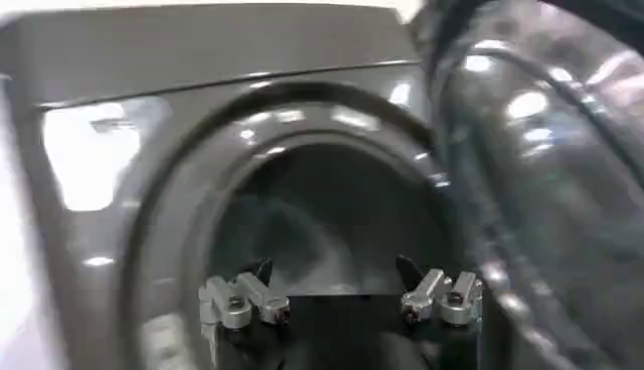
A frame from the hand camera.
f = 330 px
estimated depth of point (133, 141) = 40.5 centimeters
extra camera distance point (320, 102) compared to point (106, 83) = 10.2 centimeters
less depth (point (169, 245) vs point (424, 226)) = Point (169, 245)
point (156, 141) z distance from camera = 41.4 centimeters
